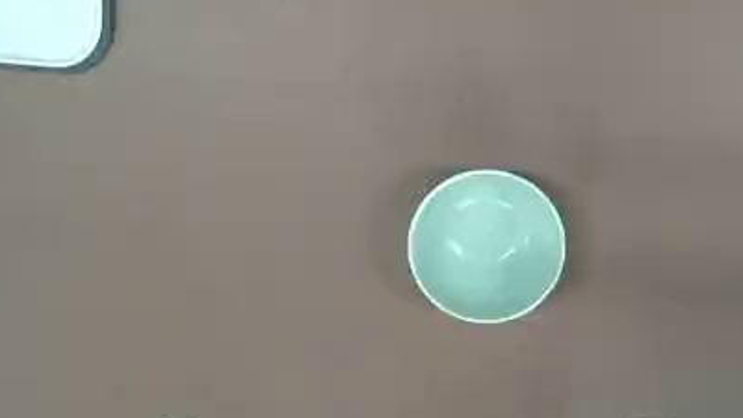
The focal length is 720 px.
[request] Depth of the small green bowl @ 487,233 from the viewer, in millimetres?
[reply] 597 mm.
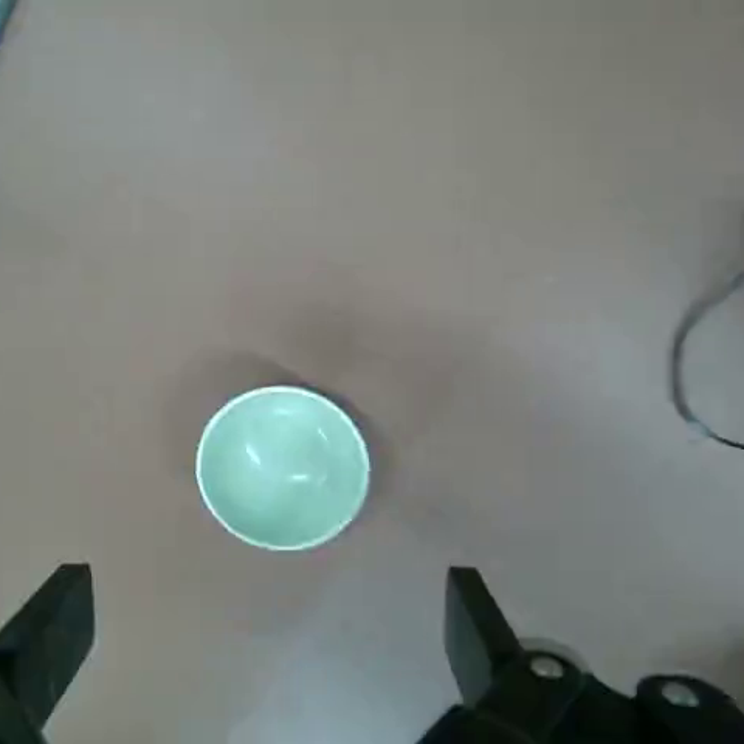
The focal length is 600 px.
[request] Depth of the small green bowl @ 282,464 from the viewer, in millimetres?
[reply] 468 mm.
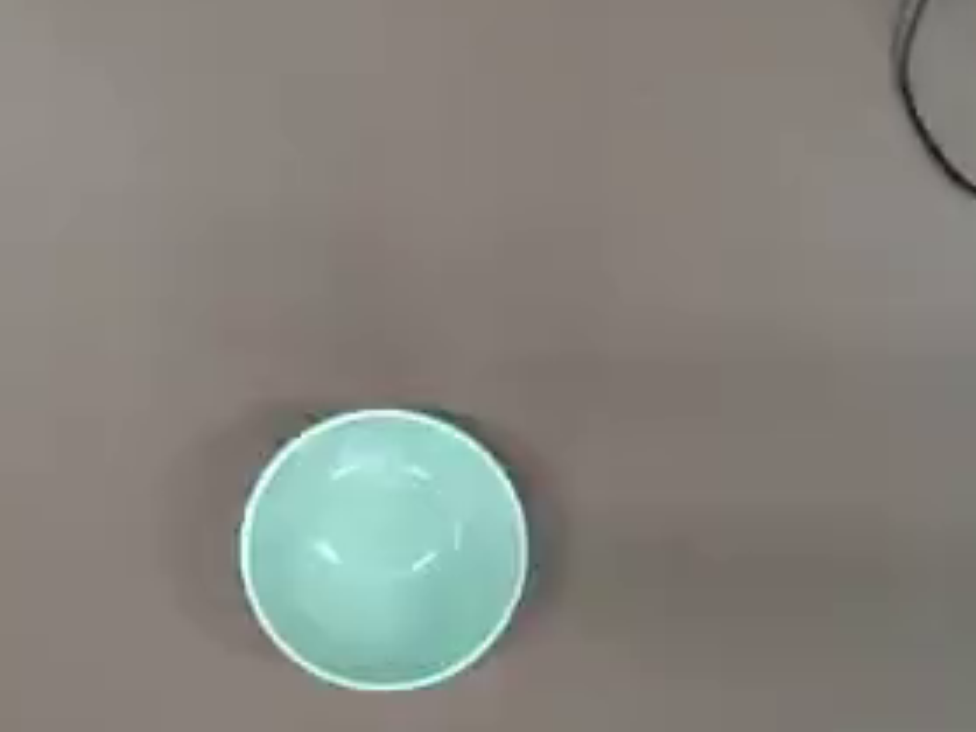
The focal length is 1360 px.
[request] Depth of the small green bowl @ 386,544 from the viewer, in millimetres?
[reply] 617 mm.
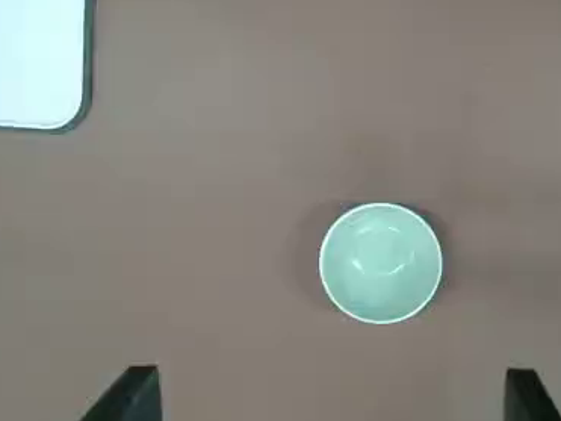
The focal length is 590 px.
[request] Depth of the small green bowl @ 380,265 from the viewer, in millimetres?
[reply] 623 mm.
